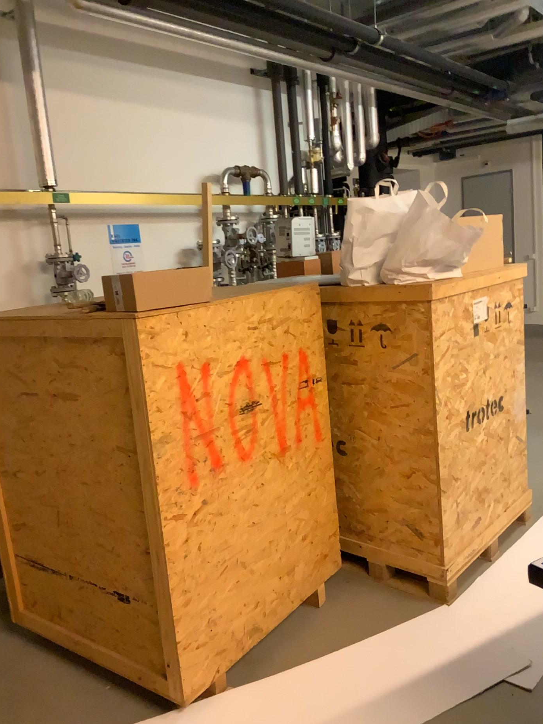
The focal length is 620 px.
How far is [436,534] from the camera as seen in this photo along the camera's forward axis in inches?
106

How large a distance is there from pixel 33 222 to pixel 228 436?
1914 millimetres

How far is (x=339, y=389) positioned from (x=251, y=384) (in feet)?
2.12

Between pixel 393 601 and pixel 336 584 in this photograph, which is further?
pixel 336 584

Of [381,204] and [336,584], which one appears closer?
[381,204]

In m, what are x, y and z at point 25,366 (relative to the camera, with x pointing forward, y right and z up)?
(2.33, -0.92, -0.02)

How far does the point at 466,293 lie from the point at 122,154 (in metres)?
2.33

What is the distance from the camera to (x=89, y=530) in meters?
2.30

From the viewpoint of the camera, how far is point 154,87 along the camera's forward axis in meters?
4.06

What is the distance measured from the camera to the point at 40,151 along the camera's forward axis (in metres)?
3.31

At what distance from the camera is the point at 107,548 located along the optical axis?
225 centimetres

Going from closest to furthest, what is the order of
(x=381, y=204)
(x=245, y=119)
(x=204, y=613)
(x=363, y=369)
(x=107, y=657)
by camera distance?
(x=204, y=613)
(x=107, y=657)
(x=381, y=204)
(x=363, y=369)
(x=245, y=119)

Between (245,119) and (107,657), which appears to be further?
(245,119)

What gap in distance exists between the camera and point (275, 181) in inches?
189

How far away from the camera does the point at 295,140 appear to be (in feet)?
15.9

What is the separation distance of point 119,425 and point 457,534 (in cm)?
163

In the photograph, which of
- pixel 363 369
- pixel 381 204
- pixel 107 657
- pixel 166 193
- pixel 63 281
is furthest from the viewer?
pixel 166 193

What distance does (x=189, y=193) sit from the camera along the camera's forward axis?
14.0 feet

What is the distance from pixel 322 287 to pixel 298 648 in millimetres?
1474

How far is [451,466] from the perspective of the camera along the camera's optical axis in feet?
8.89

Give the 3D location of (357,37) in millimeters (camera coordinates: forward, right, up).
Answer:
(3815, 531, 2004)

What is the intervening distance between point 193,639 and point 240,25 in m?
3.07

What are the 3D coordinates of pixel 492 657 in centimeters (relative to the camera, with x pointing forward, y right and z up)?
(230, 81, -108)
